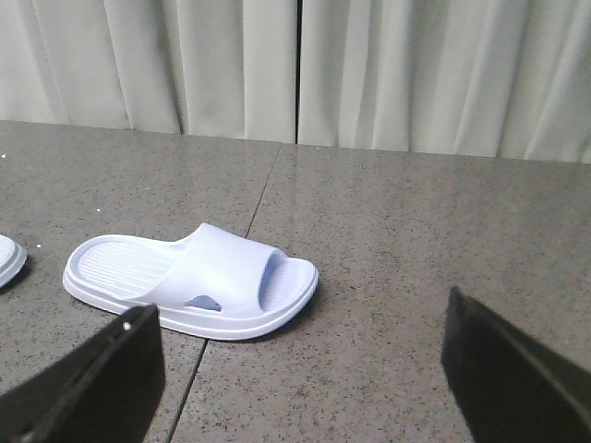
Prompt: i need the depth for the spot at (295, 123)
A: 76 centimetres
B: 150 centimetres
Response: A

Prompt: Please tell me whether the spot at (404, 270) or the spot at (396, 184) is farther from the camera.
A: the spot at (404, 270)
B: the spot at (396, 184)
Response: B

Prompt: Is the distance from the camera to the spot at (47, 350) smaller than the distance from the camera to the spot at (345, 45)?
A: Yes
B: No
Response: A

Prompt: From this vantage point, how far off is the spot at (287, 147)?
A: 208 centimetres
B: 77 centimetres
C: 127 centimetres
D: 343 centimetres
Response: B

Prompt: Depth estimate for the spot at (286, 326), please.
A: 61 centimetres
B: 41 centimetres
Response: B

